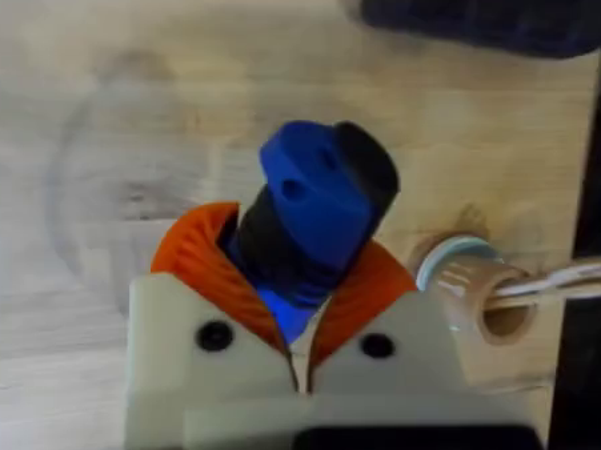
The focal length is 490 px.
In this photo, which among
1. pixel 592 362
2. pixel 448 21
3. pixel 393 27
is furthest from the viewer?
pixel 592 362

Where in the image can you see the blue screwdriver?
(316, 200)

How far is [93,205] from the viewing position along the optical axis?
32.7 cm

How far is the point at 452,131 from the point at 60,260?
1.004 feet

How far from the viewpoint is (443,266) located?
39.1cm

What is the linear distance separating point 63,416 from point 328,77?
0.312 meters

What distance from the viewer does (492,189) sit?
0.412 meters

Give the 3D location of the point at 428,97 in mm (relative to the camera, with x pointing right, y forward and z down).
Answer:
(98, 374, -98)

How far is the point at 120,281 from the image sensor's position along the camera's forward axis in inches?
13.59

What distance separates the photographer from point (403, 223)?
396mm

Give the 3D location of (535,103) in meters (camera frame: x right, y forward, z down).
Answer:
(0.193, 0.402, -0.101)

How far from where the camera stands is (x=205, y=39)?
1.041 ft

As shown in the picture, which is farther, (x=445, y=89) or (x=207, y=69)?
(x=445, y=89)

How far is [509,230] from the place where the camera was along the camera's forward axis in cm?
42.8

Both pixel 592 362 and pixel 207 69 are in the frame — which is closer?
pixel 207 69

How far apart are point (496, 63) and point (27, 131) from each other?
34.2 centimetres

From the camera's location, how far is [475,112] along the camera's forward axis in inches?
15.29

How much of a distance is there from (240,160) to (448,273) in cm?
18.2
